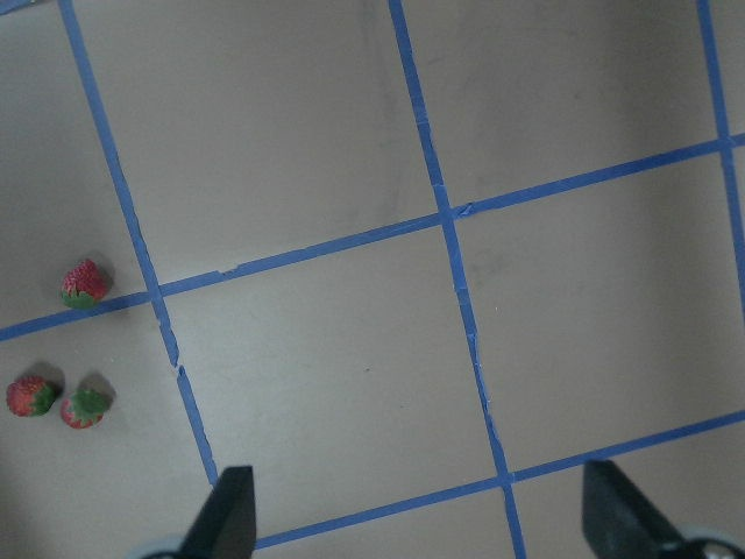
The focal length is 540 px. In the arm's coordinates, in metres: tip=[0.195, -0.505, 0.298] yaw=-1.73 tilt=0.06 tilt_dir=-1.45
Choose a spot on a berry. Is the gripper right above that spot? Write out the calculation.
Berry: at (84, 285)
Spot straight below the gripper: (372, 320)
Gap right in the image ≈ -0.218 m
Gap up in the image ≈ 0.039 m
Image right, in the arm's axes = (cos(yaw), sin(yaw)) = (cos(-1.73), sin(-1.73)) = (-0.159, -0.987)
Image up, in the arm's axes = (-sin(yaw), cos(yaw)) = (0.987, -0.159)
Move = gap right * image right + gap up * image up = -0.218 * (-0.159, -0.987) + 0.039 * (0.987, -0.159) = (0.073, 0.209) m
New position = tip + move = (0.195, -0.505) + (0.073, 0.209) = (0.268, -0.296) m
Distance to move = sqrt(0.073^2 + 0.209^2) = 0.221 m
Lined up (within 0.02 m)? 0.221 >= 0.02, so no
